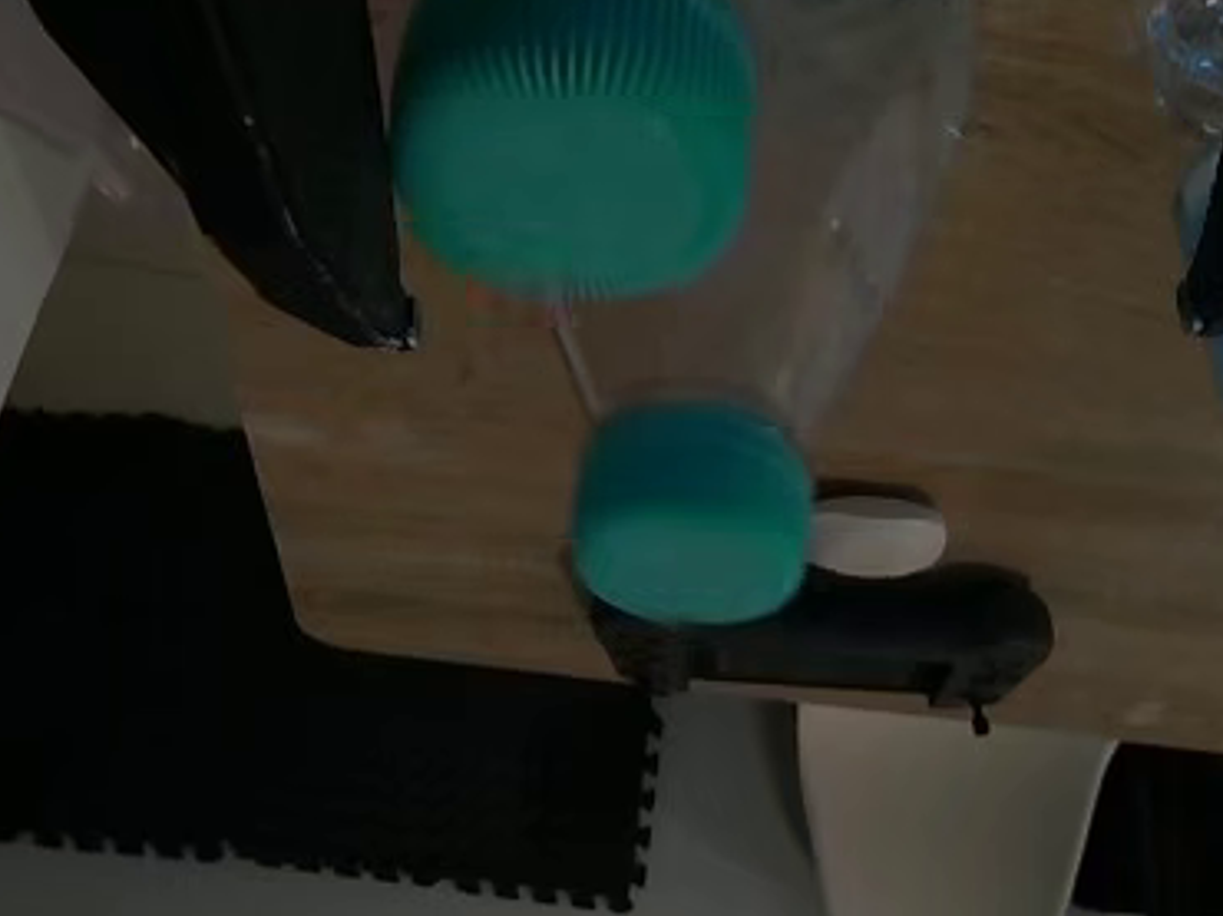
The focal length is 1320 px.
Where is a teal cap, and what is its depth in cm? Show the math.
Position in the image: (580, 81)
Endpoints: (394, 105), (755, 105)
Size in the image = 755 − 394 = 361 px
Physical size ≈ 2.7 cm
Depth = focal length × physical size ÷ size in the image = 1320 × 2.7 ÷ 361 = 9.9 cm
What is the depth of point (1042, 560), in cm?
58.8
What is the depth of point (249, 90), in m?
0.073
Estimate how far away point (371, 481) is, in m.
0.571
